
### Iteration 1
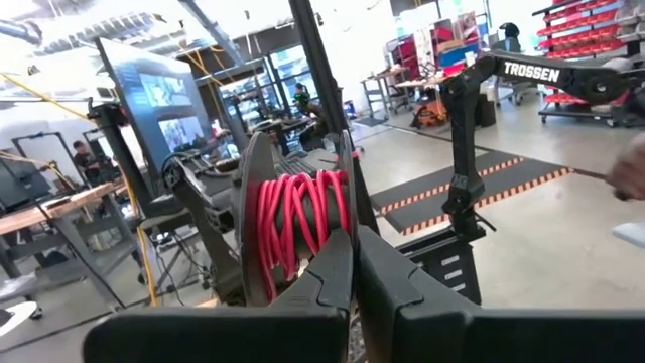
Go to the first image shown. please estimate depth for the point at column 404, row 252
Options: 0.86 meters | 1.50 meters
0.86 meters

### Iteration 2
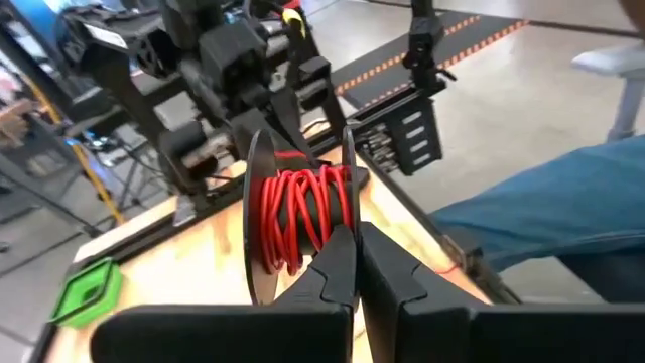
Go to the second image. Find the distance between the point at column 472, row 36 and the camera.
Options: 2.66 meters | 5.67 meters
2.66 meters
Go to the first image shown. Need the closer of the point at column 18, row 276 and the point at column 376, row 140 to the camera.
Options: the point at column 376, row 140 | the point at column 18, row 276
the point at column 18, row 276
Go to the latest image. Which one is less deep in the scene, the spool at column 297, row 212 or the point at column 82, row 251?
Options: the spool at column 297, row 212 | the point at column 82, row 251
the spool at column 297, row 212
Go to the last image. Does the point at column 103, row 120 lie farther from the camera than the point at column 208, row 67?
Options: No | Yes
Yes
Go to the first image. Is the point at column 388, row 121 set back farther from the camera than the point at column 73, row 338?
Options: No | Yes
Yes
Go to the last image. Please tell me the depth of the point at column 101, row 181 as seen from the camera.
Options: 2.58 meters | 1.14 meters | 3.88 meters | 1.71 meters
1.14 meters
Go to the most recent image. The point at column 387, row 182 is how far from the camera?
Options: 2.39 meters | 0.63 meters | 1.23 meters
0.63 meters
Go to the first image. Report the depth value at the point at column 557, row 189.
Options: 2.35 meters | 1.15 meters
2.35 meters
